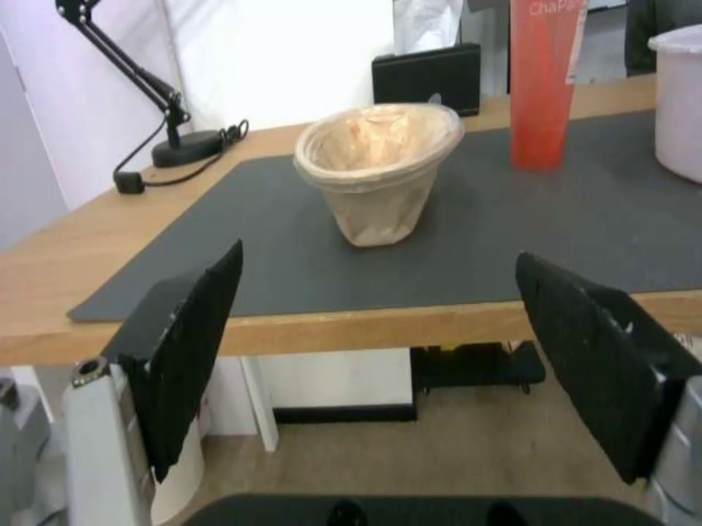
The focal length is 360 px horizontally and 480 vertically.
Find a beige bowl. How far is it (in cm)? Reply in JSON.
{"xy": [376, 172], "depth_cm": 25.2}
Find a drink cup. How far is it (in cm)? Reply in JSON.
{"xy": [545, 81], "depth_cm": 37.0}
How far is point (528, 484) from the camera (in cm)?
98.4
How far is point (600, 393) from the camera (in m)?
0.087
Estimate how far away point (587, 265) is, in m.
0.257
